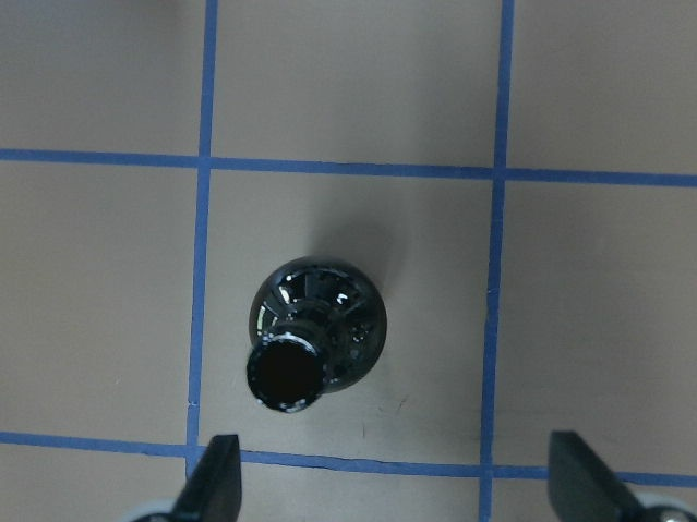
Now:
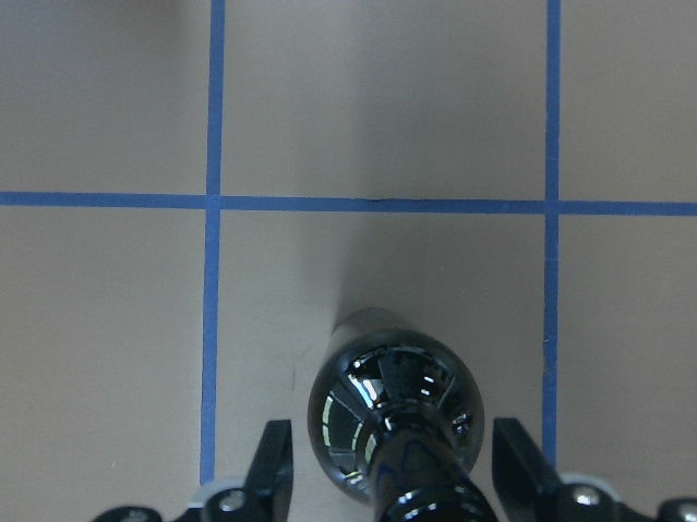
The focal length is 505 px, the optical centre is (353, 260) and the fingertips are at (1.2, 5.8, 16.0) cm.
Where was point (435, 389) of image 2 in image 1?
[347, 303]
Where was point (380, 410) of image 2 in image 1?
[295, 304]
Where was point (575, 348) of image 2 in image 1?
[515, 299]
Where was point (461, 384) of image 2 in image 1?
[370, 304]
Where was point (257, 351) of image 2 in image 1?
[239, 291]
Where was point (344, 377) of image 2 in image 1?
[275, 288]
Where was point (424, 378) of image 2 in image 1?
[340, 294]
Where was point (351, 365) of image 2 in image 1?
[284, 279]
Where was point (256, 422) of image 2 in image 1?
[236, 351]
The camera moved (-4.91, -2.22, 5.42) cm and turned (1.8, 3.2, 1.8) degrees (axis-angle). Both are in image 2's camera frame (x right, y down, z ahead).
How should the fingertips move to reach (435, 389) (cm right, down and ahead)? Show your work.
Same point in image 1: (347, 303)
Lens distortion: small
Corrected for the turn = (347, 303) rotated by (-1.8, -3.2, -1.8) degrees = (320, 320)
Shift in x = 320 - 435 = -115 px
Pixels from centre = 320 - 353 = -33 px
Depth = (focal length * move right - pixels from centre * move ahead) / shift = (505 * (-4.91) - (-33) * 5.42) / (-115) = (-2479.55 - (-178.86)) / (-115) = -2300.69 / (-115) = 20.0 cm
Right of the camera = (x - centre x) * depth / focal length = (435 - 353) * 20.0 / 505 = 3.2 cm
Down from the camera = (y - centre y) * depth / focal length = (389 - 260) * 20.0 / 505 = 5.1 cm
Offset = (right, down, depth) - fingertips = (3.2, 5.1, 20.0) - (1.2, 5.8, 16.0) = (2.0, -0.7, 4.0) cm
Would closing now pinch that exact spot? no
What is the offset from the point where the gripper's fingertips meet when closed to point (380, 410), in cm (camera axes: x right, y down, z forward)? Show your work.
Same point in image 1: (295, 304)
Lens distortion: small
Corrected for the turn = (295, 304) rotated by (-1.8, -3.2, -1.8) degrees = (268, 323)
Shift in x = 268 - 380 = -112 px
Pixels from centre = 268 - 353 = -85 px
Depth = (focal length * move right - pixels from centre * move ahead) / shift = (505 * (-4.91) - (-85) * 5.42) / (-112) = (-2479.55 - (-460.7)) / (-112) = -2018.85 / (-112) = 18.0 cm
Right of the camera = (x - centre x) * depth / focal length = (380 - 353) * 18.0 / 505 = 1.0 cm
Down from the camera = (y - centre y) * depth / focal length = (410 - 260) * 18.0 / 505 = 5.3 cm
Offset = (right, down, depth) - fingertips = (1.0, 5.3, 18.0) - (1.2, 5.8, 16.0) = (-0.2, -0.5, 2.0) cm
Would closing now pinch that exact spot? no
